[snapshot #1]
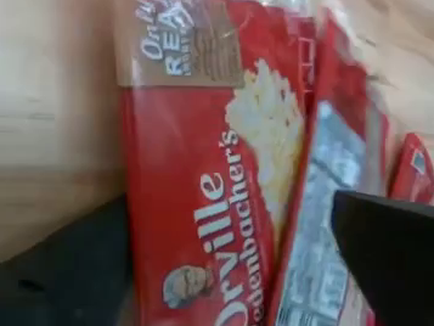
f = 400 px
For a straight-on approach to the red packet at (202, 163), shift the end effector one centimetre to the left and two centimetres up.
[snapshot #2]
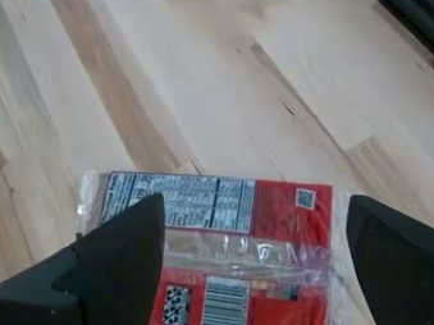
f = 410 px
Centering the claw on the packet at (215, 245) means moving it one centimetre to the left and ten centimetres down.
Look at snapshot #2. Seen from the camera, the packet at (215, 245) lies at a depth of twenty-seven centimetres.
